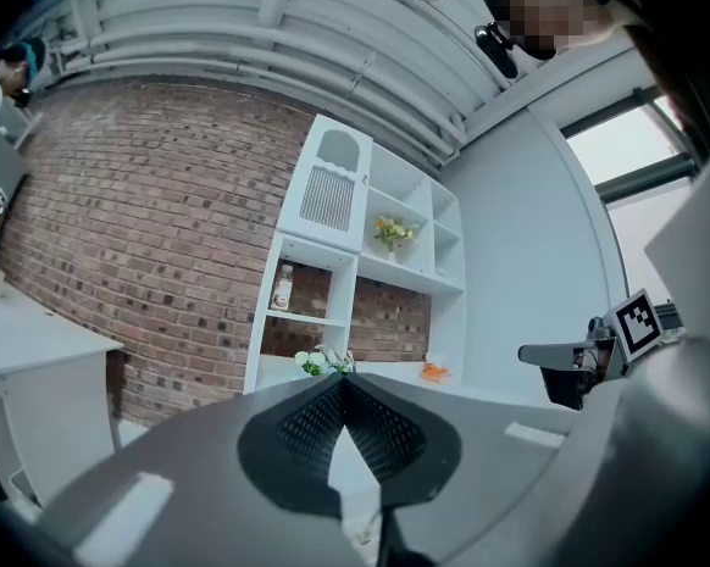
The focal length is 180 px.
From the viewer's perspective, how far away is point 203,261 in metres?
0.65

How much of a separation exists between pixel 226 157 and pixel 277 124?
17.16 inches

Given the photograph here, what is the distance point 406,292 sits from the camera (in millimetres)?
1181

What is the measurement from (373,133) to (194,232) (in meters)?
1.56

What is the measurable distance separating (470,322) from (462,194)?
1124 mm

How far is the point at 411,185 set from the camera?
3.477 ft

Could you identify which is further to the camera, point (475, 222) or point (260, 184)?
point (475, 222)

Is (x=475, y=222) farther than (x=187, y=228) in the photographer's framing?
Yes

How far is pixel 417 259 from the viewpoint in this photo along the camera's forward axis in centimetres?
93.1

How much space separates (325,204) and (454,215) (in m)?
0.93

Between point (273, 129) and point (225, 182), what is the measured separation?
1.671ft

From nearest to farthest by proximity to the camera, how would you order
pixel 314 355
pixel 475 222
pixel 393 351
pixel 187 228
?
1. pixel 314 355
2. pixel 187 228
3. pixel 393 351
4. pixel 475 222

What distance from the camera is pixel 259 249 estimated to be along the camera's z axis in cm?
78.3

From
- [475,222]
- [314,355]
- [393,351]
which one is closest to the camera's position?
[314,355]

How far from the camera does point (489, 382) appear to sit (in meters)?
0.97

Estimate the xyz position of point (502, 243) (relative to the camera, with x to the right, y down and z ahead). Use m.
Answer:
(1.045, -0.283, 1.111)

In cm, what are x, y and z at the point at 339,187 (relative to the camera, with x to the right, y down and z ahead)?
(-5.6, -37.2, 66.0)

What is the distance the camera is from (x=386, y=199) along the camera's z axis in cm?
80.1

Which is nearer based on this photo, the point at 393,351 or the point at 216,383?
the point at 216,383

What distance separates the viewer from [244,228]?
76.0 centimetres

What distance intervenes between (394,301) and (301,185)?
0.82 metres

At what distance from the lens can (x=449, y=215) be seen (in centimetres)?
114.1

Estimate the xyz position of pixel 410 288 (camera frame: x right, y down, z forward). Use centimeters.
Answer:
(32.2, 2.8, 105.1)
